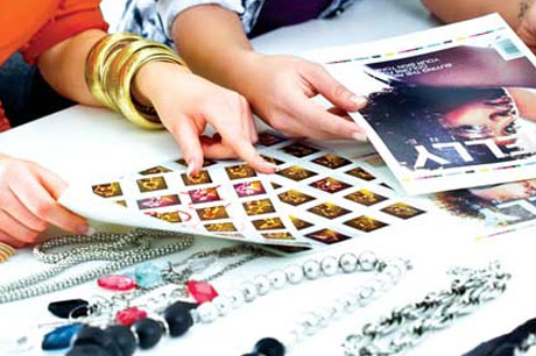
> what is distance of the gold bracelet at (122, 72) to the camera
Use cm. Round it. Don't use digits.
One hundred fifty-eight centimetres
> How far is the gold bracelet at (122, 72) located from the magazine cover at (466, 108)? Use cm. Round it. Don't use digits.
Thirty-two centimetres
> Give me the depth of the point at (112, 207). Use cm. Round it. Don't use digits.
One hundred thirty-eight centimetres
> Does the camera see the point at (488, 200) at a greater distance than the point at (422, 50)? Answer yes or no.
No
